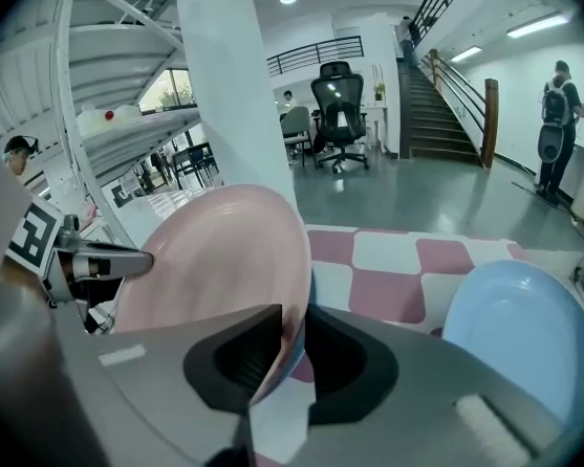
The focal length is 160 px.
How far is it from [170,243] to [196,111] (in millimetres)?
628

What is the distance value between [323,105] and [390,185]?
106.1 centimetres

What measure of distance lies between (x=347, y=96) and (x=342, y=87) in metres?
0.108

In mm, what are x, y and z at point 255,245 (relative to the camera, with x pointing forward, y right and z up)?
(147, -35, -11)

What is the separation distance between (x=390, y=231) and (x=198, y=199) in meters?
0.298

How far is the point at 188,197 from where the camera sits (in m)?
0.834

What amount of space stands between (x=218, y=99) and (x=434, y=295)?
749 mm

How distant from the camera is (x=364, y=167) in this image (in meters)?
1.634

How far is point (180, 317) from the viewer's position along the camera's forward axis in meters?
0.154

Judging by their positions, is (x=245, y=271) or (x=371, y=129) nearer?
(x=245, y=271)

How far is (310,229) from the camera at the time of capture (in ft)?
0.909

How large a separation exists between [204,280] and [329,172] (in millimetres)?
1895

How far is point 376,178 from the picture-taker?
1.421 meters

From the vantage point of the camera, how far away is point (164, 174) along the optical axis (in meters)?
4.196

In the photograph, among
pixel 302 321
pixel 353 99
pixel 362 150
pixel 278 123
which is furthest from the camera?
pixel 362 150

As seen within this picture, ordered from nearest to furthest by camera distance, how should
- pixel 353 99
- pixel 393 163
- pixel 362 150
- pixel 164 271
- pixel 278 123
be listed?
pixel 164 271
pixel 278 123
pixel 353 99
pixel 393 163
pixel 362 150

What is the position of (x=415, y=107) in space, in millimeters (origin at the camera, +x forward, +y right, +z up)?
(1934, 2269, 2301)

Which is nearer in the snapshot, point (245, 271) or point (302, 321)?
point (302, 321)

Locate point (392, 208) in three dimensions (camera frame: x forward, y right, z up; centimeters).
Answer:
(99.8, 71.3, 17.1)

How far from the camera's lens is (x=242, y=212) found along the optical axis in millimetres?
164

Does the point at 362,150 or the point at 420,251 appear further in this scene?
the point at 362,150

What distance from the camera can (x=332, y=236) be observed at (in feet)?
0.824

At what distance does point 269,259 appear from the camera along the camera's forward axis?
0.137 meters
